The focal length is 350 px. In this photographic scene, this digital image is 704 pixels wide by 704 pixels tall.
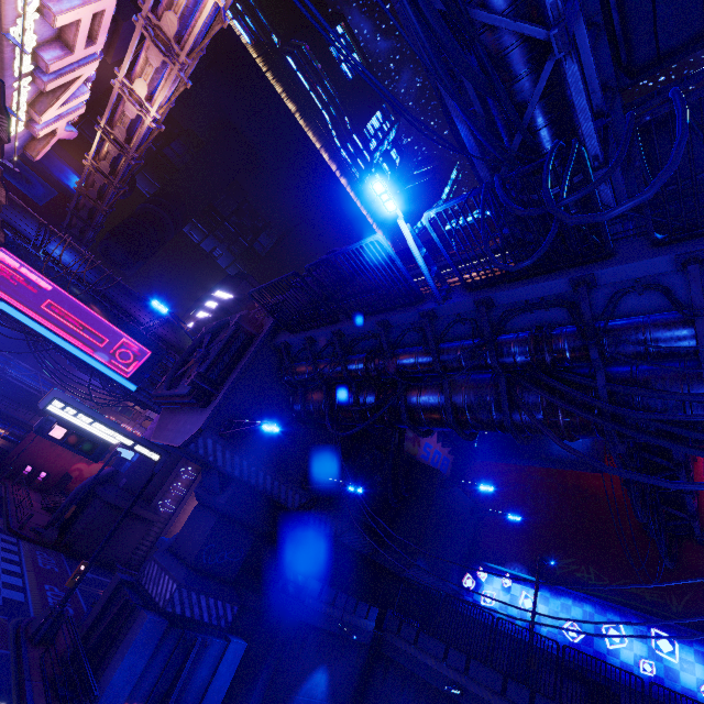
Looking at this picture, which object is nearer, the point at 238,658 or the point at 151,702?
the point at 151,702

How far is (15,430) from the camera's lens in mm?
40031

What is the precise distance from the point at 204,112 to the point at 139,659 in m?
92.1

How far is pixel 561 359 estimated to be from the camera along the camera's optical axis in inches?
291

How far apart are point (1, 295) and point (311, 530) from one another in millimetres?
25699

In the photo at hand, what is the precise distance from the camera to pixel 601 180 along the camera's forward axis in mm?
4496

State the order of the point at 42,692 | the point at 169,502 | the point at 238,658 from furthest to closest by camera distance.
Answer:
the point at 169,502 → the point at 238,658 → the point at 42,692

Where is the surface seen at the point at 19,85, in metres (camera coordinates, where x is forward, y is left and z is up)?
(14.98, 14.16, 11.35)

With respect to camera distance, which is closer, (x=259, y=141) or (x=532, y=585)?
(x=532, y=585)

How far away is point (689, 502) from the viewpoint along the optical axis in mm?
14969

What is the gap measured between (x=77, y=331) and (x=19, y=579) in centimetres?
1608

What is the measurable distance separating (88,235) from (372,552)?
4216 cm

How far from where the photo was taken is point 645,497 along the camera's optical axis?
1338 centimetres

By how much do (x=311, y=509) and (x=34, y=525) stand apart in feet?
79.0

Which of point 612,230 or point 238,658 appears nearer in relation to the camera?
point 612,230

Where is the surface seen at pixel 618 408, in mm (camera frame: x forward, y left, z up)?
(6414, -4861, -1032)

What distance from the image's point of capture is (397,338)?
10.1 meters

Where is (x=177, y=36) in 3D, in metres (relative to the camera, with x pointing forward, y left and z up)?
(18.48, 9.16, 16.55)

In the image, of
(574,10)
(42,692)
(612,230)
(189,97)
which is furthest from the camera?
(189,97)

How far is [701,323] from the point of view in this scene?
225 inches

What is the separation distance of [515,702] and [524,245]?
1626 centimetres

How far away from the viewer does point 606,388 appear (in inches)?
274

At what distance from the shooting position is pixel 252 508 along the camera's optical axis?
13.8 meters
